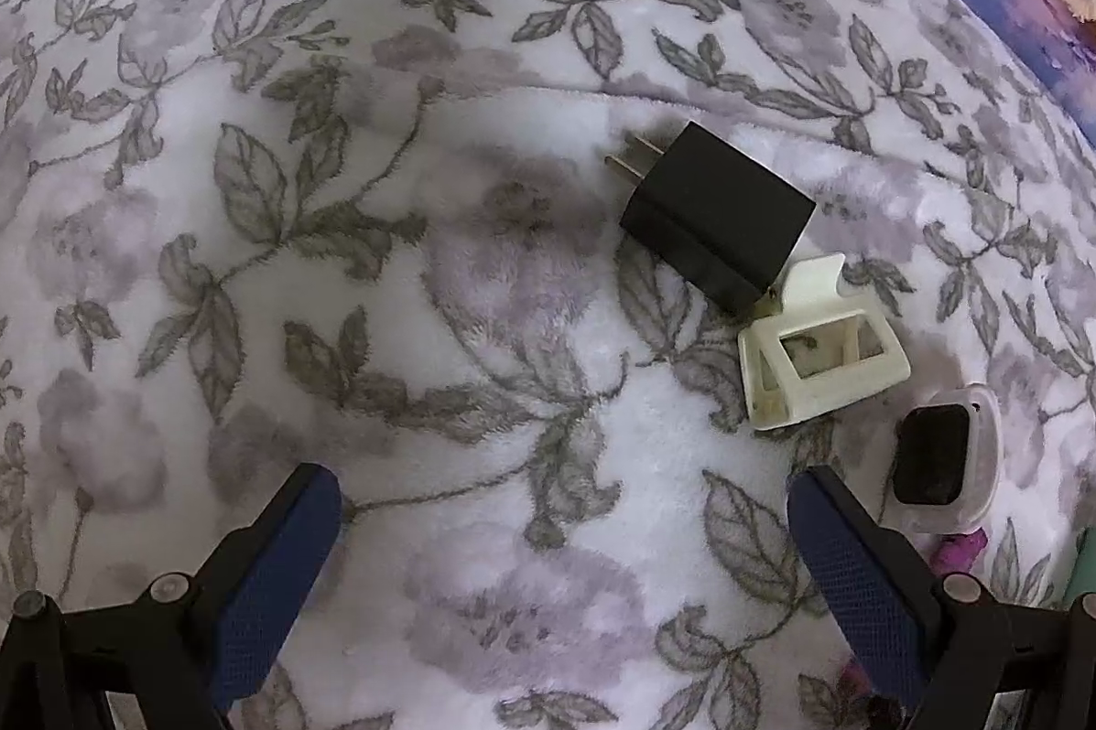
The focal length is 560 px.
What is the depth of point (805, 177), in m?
0.200
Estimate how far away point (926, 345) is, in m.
0.196
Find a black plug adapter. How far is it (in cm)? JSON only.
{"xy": [708, 207], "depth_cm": 16.6}
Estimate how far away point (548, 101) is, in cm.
18.7
